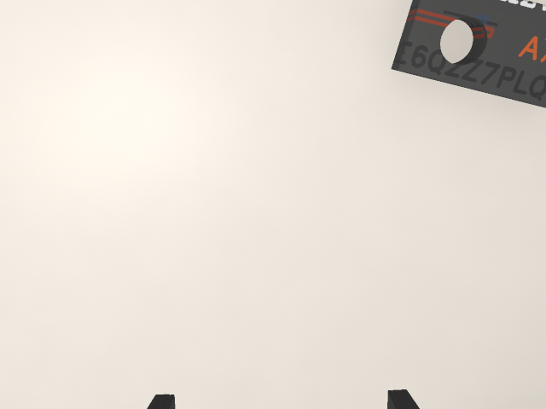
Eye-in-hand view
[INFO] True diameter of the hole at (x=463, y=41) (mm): 16 mm
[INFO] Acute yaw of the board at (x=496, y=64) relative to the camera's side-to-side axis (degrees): 13 deg
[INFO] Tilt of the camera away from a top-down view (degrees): 20 deg
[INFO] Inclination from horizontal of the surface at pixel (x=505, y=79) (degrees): 0 deg
